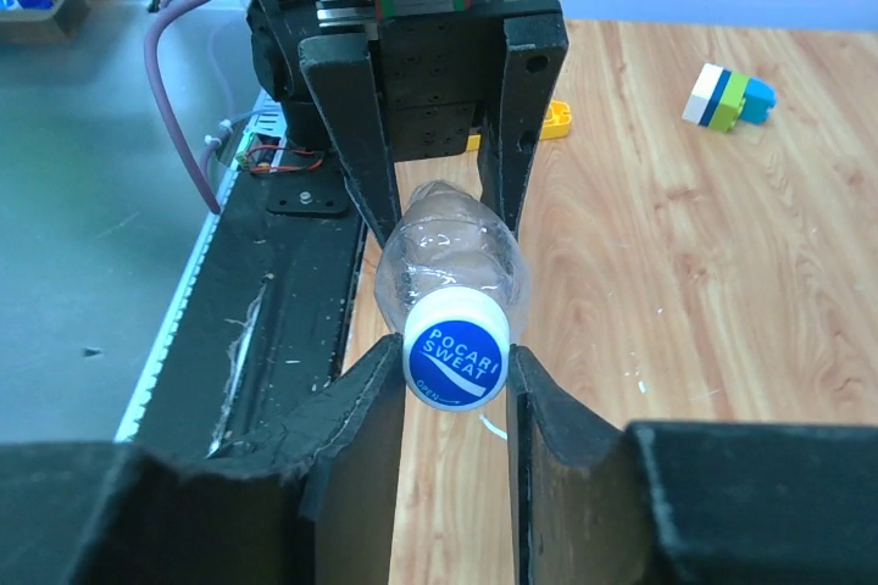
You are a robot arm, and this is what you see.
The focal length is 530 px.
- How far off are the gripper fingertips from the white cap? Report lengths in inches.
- 0.7 inches
